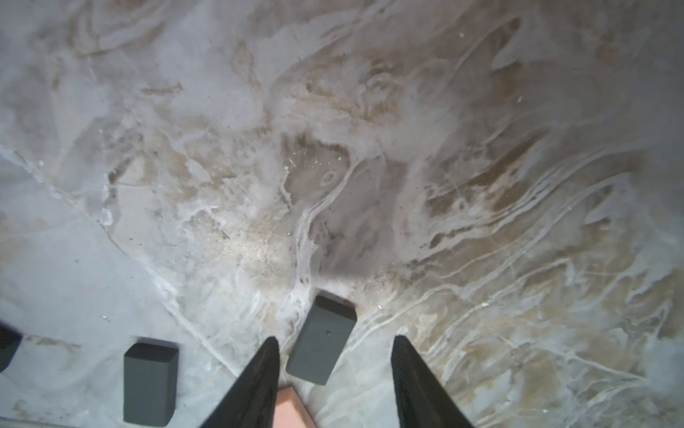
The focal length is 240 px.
Which way would you flick the dark grey rectangular rubber block @ (331,318), right or left from the camera's view, to shrink its gap to the dark grey eraser @ (150,361)? Format: JSON
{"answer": "left"}
Taking x to grow rightward, would the offset dx = x_object - x_centre for the dark grey eraser @ (150,361) be negative or positive? Format: JSON
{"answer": "negative"}
To crop the dark grey rectangular rubber block @ (331,318) out of the photo while keeping the pink eraser @ (290,412), which edge should you trim from: bottom or top? Format: JSON
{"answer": "top"}
